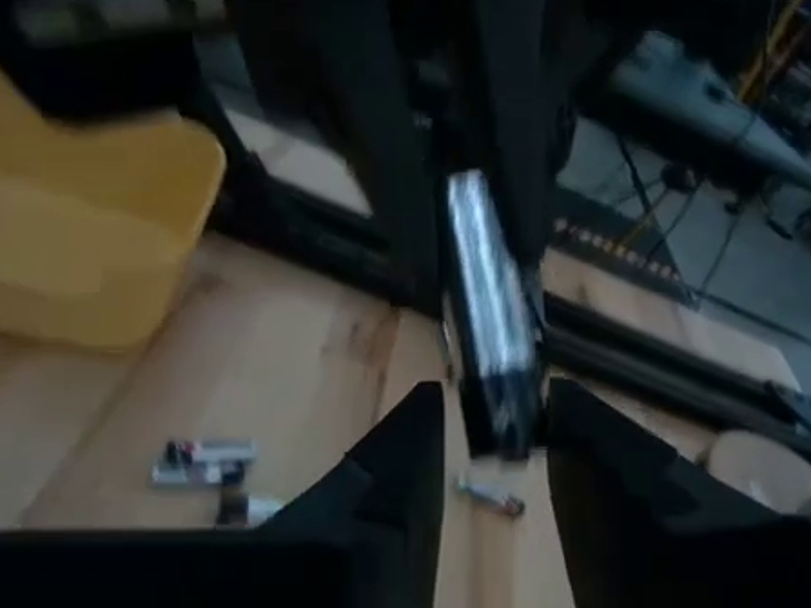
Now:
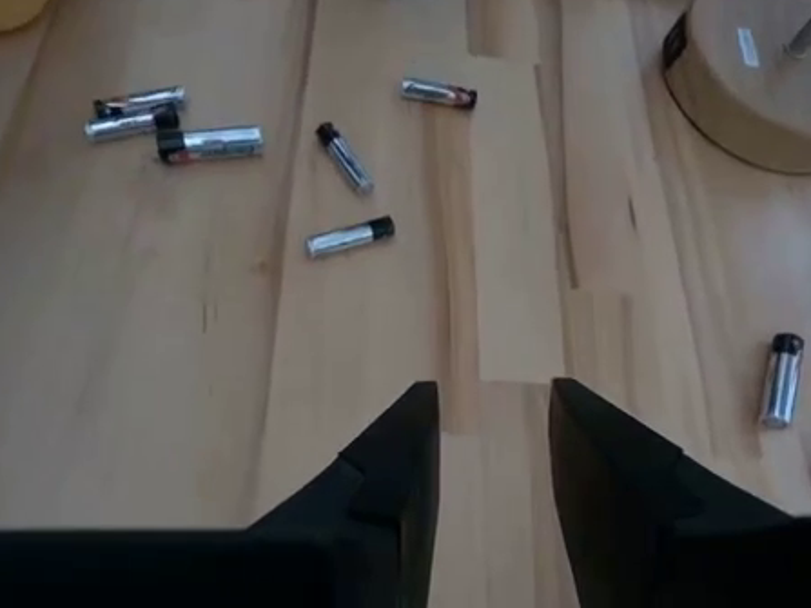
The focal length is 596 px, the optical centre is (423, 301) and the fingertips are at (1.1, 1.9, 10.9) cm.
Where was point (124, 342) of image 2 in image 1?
out of view
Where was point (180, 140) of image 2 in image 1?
[244, 503]
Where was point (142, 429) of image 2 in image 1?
out of view
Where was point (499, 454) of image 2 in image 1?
out of view
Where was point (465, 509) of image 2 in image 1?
out of view
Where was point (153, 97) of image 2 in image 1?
[224, 450]
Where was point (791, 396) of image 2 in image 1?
out of view
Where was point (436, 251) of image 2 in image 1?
out of view
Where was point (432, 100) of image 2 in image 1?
[483, 504]
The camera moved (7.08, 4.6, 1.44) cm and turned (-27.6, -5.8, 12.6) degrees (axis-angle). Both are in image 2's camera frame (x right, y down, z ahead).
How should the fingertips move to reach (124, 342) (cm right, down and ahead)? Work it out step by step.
Same point in image 1: out of view, so can't triangulate
Estimated depth ≈ 25.0 cm
Right of the camera ≈ -12.7 cm
Down from the camera ≈ 1.7 cm
Offset = (right, down, depth) - fingertips = (-12.7, 1.7, 25.0) - (1.1, 1.9, 10.9) = (-13.8, -0.2, 14.1) cm
Between the fingers? no
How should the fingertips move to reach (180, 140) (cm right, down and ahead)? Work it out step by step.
Same point in image 1: (244, 503)
Lens distortion: small
Corrected for the turn = (244, 503) rotated by (27.6, 5.8, -12.6) degrees = (330, 234)
Disparity in x = 330 - 180 = 150 px
Pixels from centre = 330 - 423 = -93 px
Depth = (focal length · move right - pixels from centre · move ahead) / disparity = (596 · 7.08 - (-93) · 1.44) / 150 = (4219.68 - (-133.92)) / 150 = 4353.6 / 150 = 29.0 cm
Right of the camera = (x - centre x) · depth / focal length = (180 - 423) · 29.0 / 596 = -11.8 cm
Down from the camera = (y - centre y) · depth / focal length = (140 - 301) · 29.0 / 596 = -7.8 cm
Offset = (right, down, depth) - fingertips = (-11.8, -7.8, 29.0) - (1.1, 1.9, 10.9) = (-12.9, -9.7, 18.1) cm
Between the fingers? no
